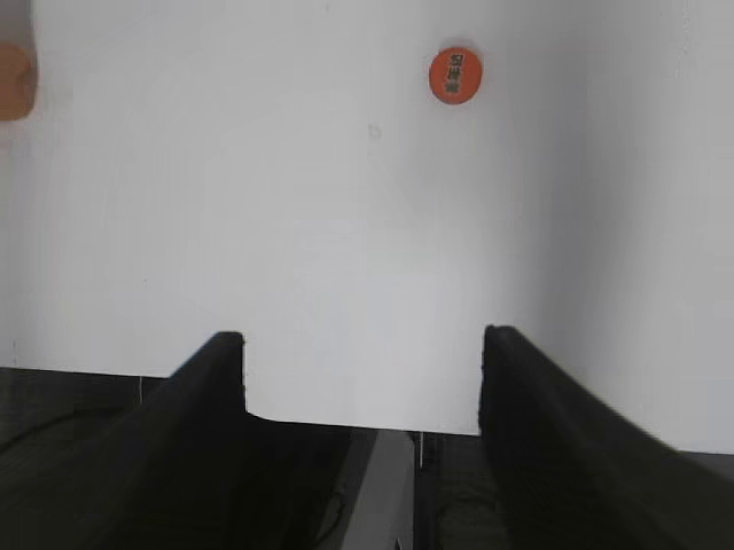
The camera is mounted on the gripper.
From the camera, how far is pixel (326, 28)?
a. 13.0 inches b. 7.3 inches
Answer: a
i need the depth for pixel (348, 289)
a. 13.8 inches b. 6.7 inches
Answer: a
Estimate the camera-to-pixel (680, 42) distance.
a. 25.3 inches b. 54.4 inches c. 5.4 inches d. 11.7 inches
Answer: d
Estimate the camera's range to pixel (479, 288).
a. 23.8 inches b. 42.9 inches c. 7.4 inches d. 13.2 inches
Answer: d
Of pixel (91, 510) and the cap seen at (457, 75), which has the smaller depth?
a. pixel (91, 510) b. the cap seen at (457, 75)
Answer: a
